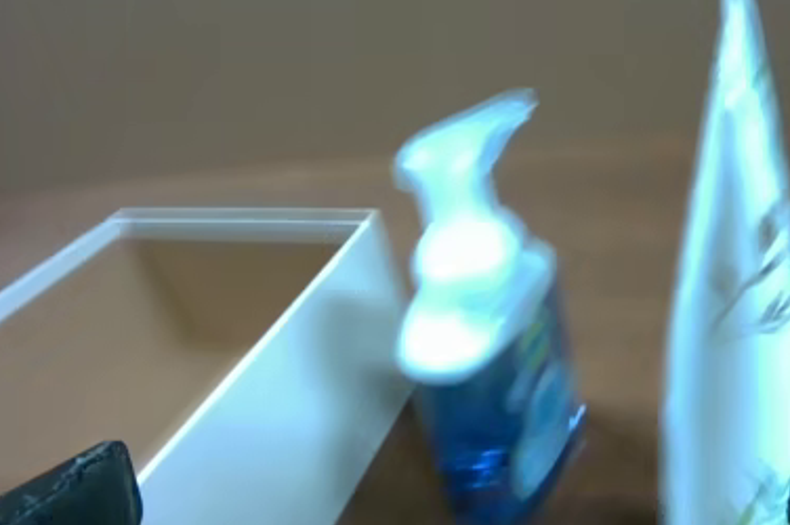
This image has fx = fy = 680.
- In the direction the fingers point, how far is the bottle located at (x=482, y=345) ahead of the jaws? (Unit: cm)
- 13.2 cm
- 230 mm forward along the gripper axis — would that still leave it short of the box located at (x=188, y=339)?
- yes
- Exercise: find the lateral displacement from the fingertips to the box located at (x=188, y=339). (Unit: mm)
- 196 mm to the left
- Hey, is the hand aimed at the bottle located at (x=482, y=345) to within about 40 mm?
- no
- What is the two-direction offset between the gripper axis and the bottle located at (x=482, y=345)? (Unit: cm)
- 0.1 cm to the left, 6.8 cm down
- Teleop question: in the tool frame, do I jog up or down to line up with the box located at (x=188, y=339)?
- down
